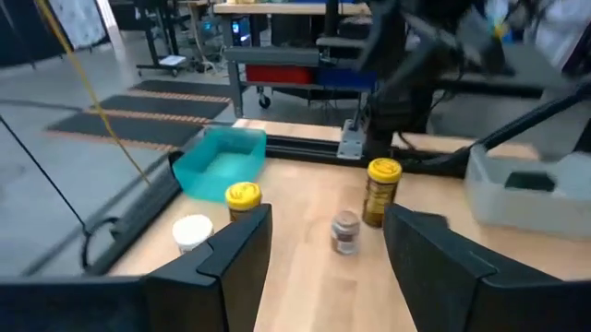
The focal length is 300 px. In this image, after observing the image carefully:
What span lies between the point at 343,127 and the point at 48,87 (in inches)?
173.68

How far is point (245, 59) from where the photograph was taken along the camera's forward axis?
7.269 ft

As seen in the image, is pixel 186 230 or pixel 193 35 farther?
pixel 193 35

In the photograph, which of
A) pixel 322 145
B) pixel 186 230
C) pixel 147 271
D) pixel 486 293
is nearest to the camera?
pixel 486 293

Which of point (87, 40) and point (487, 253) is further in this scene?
point (87, 40)

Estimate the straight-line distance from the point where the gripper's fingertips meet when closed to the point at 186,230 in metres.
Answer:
0.28

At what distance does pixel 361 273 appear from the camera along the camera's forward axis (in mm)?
420

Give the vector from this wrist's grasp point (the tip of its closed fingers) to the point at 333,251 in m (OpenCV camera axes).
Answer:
(0.045, 0.106, 0.345)

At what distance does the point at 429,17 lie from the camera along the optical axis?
30.5 centimetres

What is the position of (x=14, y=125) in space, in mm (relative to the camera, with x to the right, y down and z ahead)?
(-2644, -401, 2764)

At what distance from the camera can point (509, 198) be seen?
45.1 cm

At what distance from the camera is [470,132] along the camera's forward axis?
7.640 ft

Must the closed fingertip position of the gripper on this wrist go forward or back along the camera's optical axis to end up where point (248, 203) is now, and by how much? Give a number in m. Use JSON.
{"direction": "forward", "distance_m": 0.283}

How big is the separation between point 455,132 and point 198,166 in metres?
2.26

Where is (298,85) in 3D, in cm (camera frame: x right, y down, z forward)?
(0.7, -64.8, 232.1)

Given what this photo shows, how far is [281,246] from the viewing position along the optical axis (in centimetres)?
46.3

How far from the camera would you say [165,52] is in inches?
162.33

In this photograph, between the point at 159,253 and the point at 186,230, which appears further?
the point at 159,253

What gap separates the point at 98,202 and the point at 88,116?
1502 mm

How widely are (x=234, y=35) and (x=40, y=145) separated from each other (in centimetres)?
186.7

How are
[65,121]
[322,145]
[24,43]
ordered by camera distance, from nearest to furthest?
[322,145]
[65,121]
[24,43]

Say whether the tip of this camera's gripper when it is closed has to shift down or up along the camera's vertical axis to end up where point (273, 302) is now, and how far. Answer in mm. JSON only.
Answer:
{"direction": "down", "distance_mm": 153}

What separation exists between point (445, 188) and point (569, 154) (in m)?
0.22

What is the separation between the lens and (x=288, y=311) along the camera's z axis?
375 millimetres

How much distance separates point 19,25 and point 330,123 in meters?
4.46

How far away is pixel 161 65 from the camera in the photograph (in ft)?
12.50

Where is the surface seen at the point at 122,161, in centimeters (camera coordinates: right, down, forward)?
(-131.7, -5.2, 223.2)
